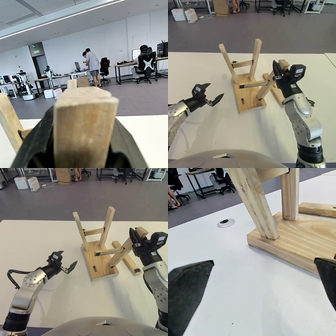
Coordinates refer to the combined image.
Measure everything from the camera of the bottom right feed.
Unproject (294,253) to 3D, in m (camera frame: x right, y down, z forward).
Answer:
(0.074, 0.003, 0.179)

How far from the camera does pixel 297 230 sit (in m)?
0.23

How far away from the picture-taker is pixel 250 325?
0.437 feet

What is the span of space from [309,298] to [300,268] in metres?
0.05

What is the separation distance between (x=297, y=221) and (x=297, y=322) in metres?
0.21

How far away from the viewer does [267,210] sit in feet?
0.58

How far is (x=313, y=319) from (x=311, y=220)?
0.21 meters

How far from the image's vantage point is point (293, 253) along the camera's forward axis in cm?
18.0

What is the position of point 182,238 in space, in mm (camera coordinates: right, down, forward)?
(-205, -39, 324)

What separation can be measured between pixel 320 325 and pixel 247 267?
0.14m

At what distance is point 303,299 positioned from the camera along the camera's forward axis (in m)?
0.14

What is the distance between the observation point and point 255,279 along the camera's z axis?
18.4cm

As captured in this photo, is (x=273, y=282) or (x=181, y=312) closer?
(x=181, y=312)

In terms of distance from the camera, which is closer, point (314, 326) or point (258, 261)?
point (314, 326)

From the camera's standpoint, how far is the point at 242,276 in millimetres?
193

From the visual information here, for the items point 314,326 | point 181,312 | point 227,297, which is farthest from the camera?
point 227,297

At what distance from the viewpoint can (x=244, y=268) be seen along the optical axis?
0.676 feet
